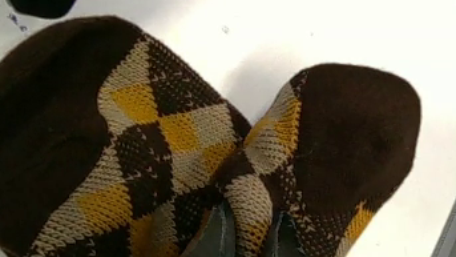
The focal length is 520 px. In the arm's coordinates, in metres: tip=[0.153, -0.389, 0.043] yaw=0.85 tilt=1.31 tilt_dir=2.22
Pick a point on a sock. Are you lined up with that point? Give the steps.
Sock: at (93, 141)
Going straight down, the gripper lands at: (203, 240)
Error right in the picture: about -0.046 m
Error up in the picture: about 0.016 m
Picture right, in the arm's axes = (cos(yaw), sin(yaw)) = (cos(0.85), sin(0.85)) = (0.660, 0.751)
Picture up, in the arm's axes = (-sin(yaw), cos(yaw)) = (-0.751, 0.660)
Move = error right * picture right + error up * picture up = -0.046 * (0.660, 0.751) + 0.016 * (-0.751, 0.660) = (-0.042, -0.024) m
New position = tip + move = (0.153, -0.389) + (-0.042, -0.024) = (0.111, -0.413) m
Distance to move = sqrt((-0.042)^2 + (-0.024)^2) = 0.048 m
Lined up (within 0.02 m)? 0.048 >= 0.02, so no
